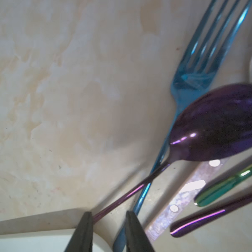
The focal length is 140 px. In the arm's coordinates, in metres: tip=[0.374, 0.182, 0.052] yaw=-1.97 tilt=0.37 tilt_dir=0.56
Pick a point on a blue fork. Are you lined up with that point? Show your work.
Blue fork: pixel (195, 72)
Going straight down, the gripper lands at: (129, 180)
Offset right in the image ≈ 0.042 m
Offset up in the image ≈ 0.084 m
Image right, in the arm's axes = (cos(yaw), sin(yaw)) = (cos(-1.97), sin(-1.97)) = (-0.389, -0.921)
Image up, in the arm's axes = (-sin(yaw), cos(yaw)) = (0.921, -0.389)
Move = offset right × image right + offset up × image up = 0.042 × (-0.389, -0.921) + 0.084 × (0.921, -0.389) = (0.061, -0.071) m
New position = tip + move = (0.374, 0.182) + (0.061, -0.071) = (0.435, 0.111) m
Distance to move = √(0.061² + (-0.071)²) = 0.094 m
Lined up (within 0.02 m)? 0.094 ≥ 0.02, so no
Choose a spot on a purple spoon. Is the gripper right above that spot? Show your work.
Purple spoon: pixel (225, 124)
Going straight down, the gripper lands at: (129, 180)
Offset right in the image ≈ 0.054 m
Offset up in the image ≈ 0.057 m
Image right, in the arm's axes = (cos(yaw), sin(yaw)) = (cos(-1.97), sin(-1.97)) = (-0.389, -0.921)
Image up, in the arm's axes = (-sin(yaw), cos(yaw)) = (0.921, -0.389)
Move = offset right × image right + offset up × image up = 0.054 × (-0.389, -0.921) + 0.057 × (0.921, -0.389) = (0.031, -0.072) m
New position = tip + move = (0.374, 0.182) + (0.031, -0.072) = (0.405, 0.110) m
Distance to move = √(0.031² + (-0.072)²) = 0.078 m
Lined up (within 0.02 m)? 0.078 ≥ 0.02, so no
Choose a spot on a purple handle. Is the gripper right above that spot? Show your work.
Purple handle: pixel (239, 202)
Going straight down, the gripper lands at: (129, 180)
Offset right in the image ≈ 0.082 m
Offset up in the image ≈ -0.002 m
Image right, in the arm's axes = (cos(yaw), sin(yaw)) = (cos(-1.97), sin(-1.97)) = (-0.389, -0.921)
Image up, in the arm's axes = (-sin(yaw), cos(yaw)) = (0.921, -0.389)
Move = offset right × image right + offset up × image up = 0.082 × (-0.389, -0.921) + (-0.002) × (0.921, -0.389) = (-0.034, -0.075) m
New position = tip + move = (0.374, 0.182) + (-0.034, -0.075) = (0.340, 0.107) m
Distance to move = √((-0.034)² + (-0.075)²) = 0.082 m
Lined up (within 0.02 m)? 0.082 ≥ 0.02, so no
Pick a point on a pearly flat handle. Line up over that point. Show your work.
Pearly flat handle: pixel (180, 196)
Going straight down, the gripper lands at: (129, 180)
Offset right in the image ≈ 0.043 m
Offset up in the image ≈ -0.006 m
Image right, in the arm's axes = (cos(yaw), sin(yaw)) = (cos(-1.97), sin(-1.97)) = (-0.389, -0.921)
Image up, in the arm's axes = (-sin(yaw), cos(yaw)) = (0.921, -0.389)
Move = offset right × image right + offset up × image up = 0.043 × (-0.389, -0.921) + (-0.006) × (0.921, -0.389) = (-0.022, -0.037) m
New position = tip + move = (0.374, 0.182) + (-0.022, -0.037) = (0.352, 0.145) m
Distance to move = √((-0.022)² + (-0.037)²) = 0.043 m
Already lined up (within 0.02 m)? 0.043 ≥ 0.02, so no
